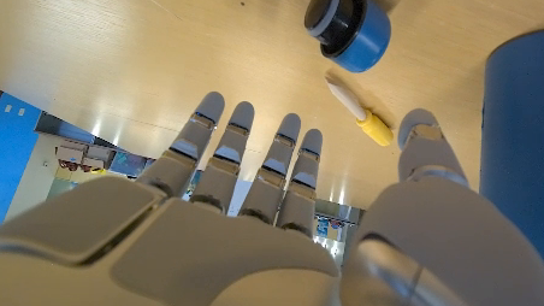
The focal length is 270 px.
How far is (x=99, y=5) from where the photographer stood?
27.1cm

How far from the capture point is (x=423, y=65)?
214 mm

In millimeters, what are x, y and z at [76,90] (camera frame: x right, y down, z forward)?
(-394, -116, 583)

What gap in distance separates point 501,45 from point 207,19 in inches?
9.04

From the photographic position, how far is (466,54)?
0.620 feet

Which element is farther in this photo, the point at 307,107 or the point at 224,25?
the point at 307,107

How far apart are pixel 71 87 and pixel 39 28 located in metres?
0.24

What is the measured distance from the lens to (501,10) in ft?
0.49

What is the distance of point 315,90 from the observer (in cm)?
31.0

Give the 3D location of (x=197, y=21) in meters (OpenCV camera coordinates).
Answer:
(-0.065, -0.110, 0.248)

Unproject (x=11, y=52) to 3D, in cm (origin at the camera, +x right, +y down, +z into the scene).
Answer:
(-41.0, -14.7, 46.5)

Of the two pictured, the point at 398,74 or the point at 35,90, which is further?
the point at 35,90

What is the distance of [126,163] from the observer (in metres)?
4.23

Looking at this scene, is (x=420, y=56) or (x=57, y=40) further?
(x=57, y=40)

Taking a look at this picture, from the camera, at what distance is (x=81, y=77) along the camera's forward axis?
49.3 cm

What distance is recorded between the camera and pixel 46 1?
0.958 ft

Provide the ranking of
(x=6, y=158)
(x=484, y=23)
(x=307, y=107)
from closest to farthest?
(x=484, y=23)
(x=307, y=107)
(x=6, y=158)

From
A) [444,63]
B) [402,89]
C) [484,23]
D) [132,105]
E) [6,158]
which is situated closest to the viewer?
[484,23]

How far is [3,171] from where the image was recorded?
4453 millimetres

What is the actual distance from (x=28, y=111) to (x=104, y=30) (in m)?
5.66

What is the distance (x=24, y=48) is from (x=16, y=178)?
5.40 m

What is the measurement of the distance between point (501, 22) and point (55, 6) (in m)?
0.40

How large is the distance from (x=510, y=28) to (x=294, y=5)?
0.14 metres
